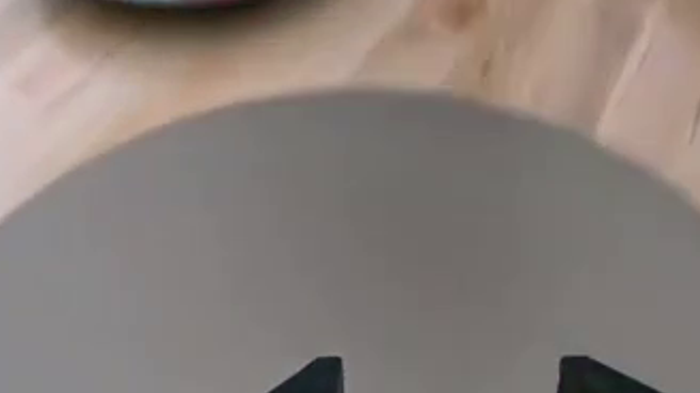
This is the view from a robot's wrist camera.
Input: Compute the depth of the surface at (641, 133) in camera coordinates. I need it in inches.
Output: 14.2 inches
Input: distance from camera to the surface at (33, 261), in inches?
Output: 12.2 inches
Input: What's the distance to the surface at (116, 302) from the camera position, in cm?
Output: 29.3 centimeters
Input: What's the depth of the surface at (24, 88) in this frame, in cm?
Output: 39.0 centimeters
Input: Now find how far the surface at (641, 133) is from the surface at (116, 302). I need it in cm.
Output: 27.2 centimeters
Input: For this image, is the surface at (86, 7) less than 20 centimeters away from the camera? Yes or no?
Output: No
